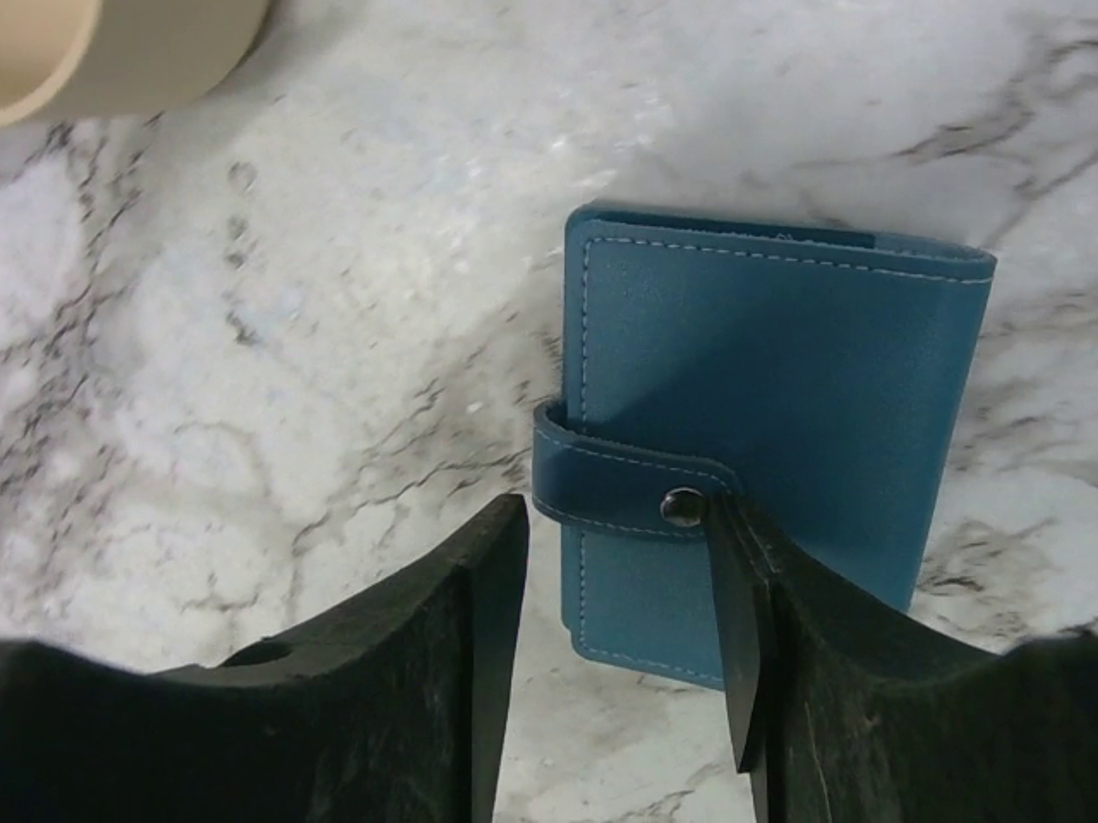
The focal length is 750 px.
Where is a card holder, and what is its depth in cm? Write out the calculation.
Location: (772, 342)
Opposite edges: (535, 415), (939, 483)
Size in the image = √((939 − 535)² + (483 − 415)²) = 410 px
Physical size ≈ 8.0 cm
Distance = focal length × physical size / size in the image = 750 × 8.0 / 410 = 14.6 cm
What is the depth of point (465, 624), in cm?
9.6
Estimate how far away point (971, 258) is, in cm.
12.4
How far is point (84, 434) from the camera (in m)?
0.195
